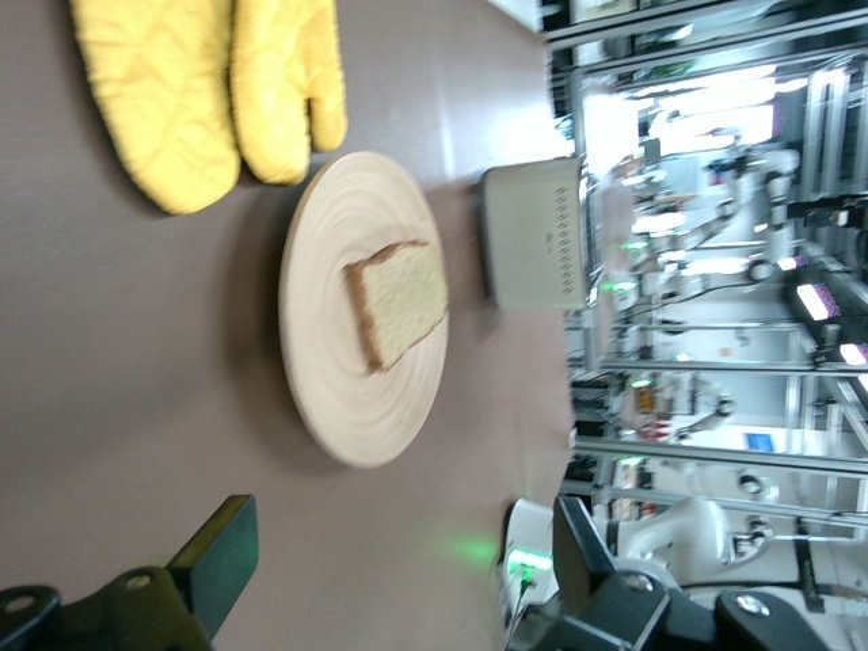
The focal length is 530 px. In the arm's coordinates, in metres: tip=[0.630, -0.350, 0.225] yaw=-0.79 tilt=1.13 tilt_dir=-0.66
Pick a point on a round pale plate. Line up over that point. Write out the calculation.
Round pale plate: pixel (362, 204)
Where the gripper would land: (7, 467)
Gap right in the picture ≈ 0.286 m
Gap up in the picture ≈ 0.198 m
Picture right, in the arm's axes = (cos(yaw), sin(yaw)) = (cos(-0.79), sin(-0.79)) = (0.704, -0.710)
Picture up, in the arm's axes = (-sin(yaw), cos(yaw)) = (0.710, 0.704)
Move = gap right × picture right + gap up × picture up = 0.286 × (0.704, -0.710) + 0.198 × (0.710, 0.704) = (0.342, -0.064) m
New position = tip + move = (0.630, -0.350) + (0.342, -0.064) = (0.972, -0.414) m
Distance to move = √(0.342² + (-0.064)²) = 0.348 m
Lined up to begin with (within 0.02 m)? 0.348 ≥ 0.02, so no
